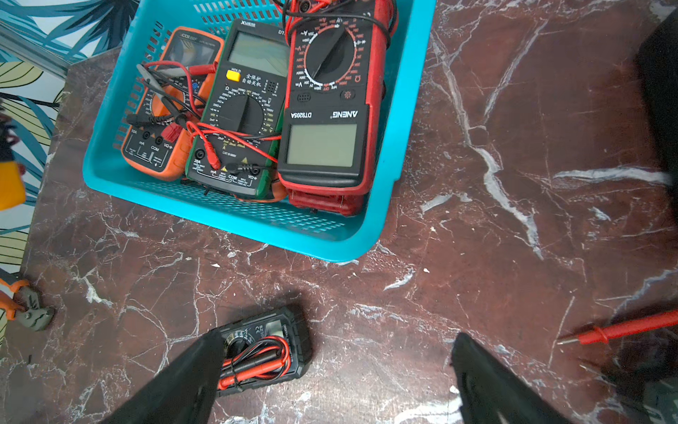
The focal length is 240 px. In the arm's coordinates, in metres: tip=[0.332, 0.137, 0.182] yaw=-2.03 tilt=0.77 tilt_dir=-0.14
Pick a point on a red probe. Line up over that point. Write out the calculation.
Red probe: at (599, 334)
Spot straight below the gripper: (380, 302)
Error right in the image ≈ 0.171 m
Error up in the image ≈ -0.017 m
Image right, in the arm's axes = (cos(yaw), sin(yaw)) = (cos(-2.03), sin(-2.03)) = (-0.443, -0.896)
Image up, in the arm's axes = (-sin(yaw), cos(yaw)) = (0.896, -0.443)
Move = error right · image right + error up · image up = 0.171 · (-0.443, -0.896) + (-0.017) · (0.896, -0.443) = (-0.091, -0.146) m
Target = tip + move = (0.332, 0.137) + (-0.091, -0.146) = (0.241, -0.009) m
Distance to move = √((-0.091)² + (-0.146)²) = 0.172 m
Lined up to begin with (within 0.02 m)? 0.172 ≥ 0.02, so no
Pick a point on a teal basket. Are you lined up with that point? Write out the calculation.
Teal basket: at (326, 236)
Spot straight below the gripper: (380, 302)
Error right in the image ≈ -0.031 m
Error up in the image ≈ 0.053 m
Image right, in the arm's axes = (cos(yaw), sin(yaw)) = (cos(-2.03), sin(-2.03)) = (-0.443, -0.896)
Image up, in the arm's axes = (-sin(yaw), cos(yaw)) = (0.896, -0.443)
Move = error right · image right + error up · image up = -0.031 · (-0.443, -0.896) + 0.053 · (0.896, -0.443) = (0.061, 0.004) m
Target = tip + move = (0.332, 0.137) + (0.061, 0.004) = (0.393, 0.141) m
Distance to move = √(0.061² + 0.004²) = 0.061 m
Lined up (within 0.02 m)? 0.061 ≥ 0.02, so no
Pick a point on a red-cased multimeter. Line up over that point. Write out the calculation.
Red-cased multimeter: at (335, 81)
Spot straight below the gripper: (380, 302)
Error right in the image ≈ -0.018 m
Error up in the image ≈ 0.172 m
Image right, in the arm's axes = (cos(yaw), sin(yaw)) = (cos(-2.03), sin(-2.03)) = (-0.443, -0.896)
Image up, in the arm's axes = (-sin(yaw), cos(yaw)) = (0.896, -0.443)
Move = error right · image right + error up · image up = -0.018 · (-0.443, -0.896) + 0.172 · (0.896, -0.443) = (0.162, -0.060) m
Target = tip + move = (0.332, 0.137) + (0.162, -0.060) = (0.494, 0.077) m
Distance to move = √(0.162² + (-0.060)²) = 0.173 m
Lined up to begin with (within 0.02 m)? 0.173 ≥ 0.02, so no
